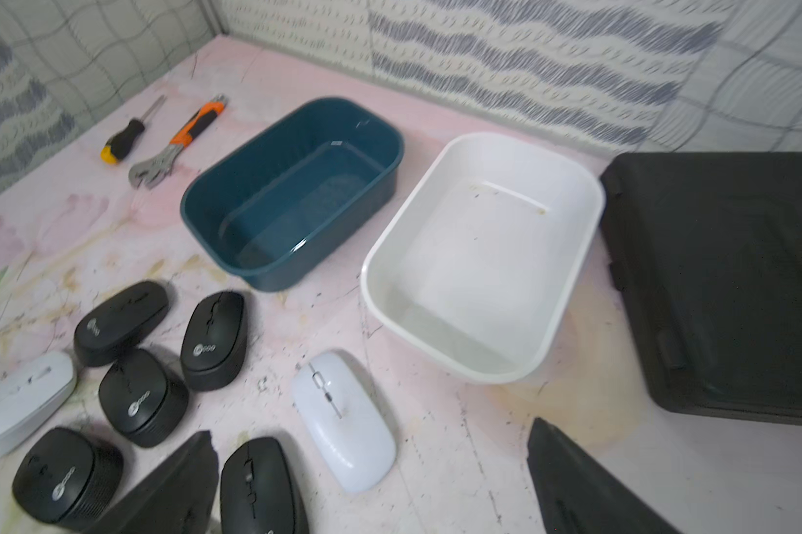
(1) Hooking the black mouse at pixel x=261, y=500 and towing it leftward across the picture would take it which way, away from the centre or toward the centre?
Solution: away from the centre
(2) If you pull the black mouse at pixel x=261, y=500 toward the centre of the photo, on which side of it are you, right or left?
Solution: right
